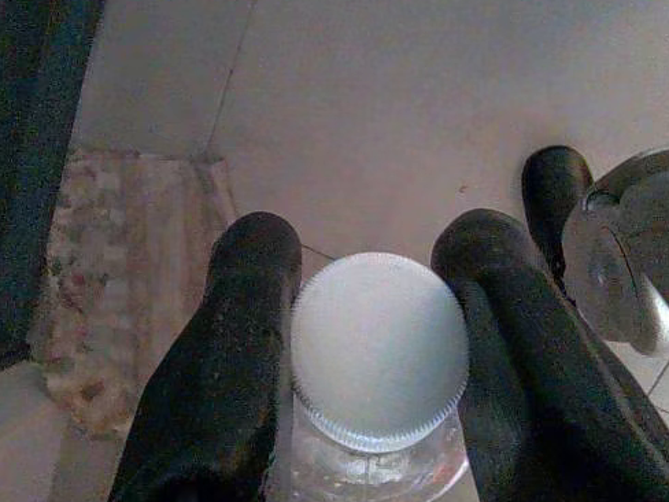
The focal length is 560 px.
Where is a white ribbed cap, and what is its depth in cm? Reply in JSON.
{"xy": [379, 346], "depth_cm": 7.9}
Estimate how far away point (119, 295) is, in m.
0.64
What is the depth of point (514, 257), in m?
0.08
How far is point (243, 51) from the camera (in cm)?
62.3
